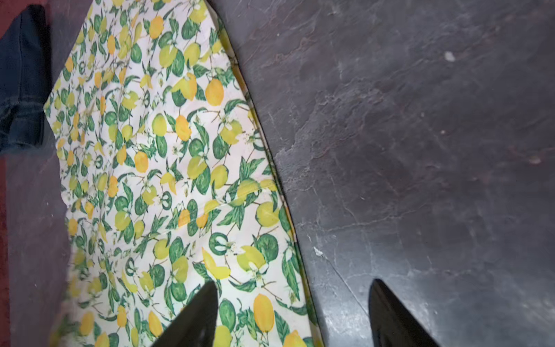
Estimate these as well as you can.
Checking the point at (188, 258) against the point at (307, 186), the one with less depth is the point at (307, 186).
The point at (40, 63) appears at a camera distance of 17 in.
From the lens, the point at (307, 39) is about 7 in away.
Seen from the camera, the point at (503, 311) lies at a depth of 4 in.
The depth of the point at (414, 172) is 5 in.
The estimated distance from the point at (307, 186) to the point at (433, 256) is 3 in.
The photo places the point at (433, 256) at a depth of 5 in.
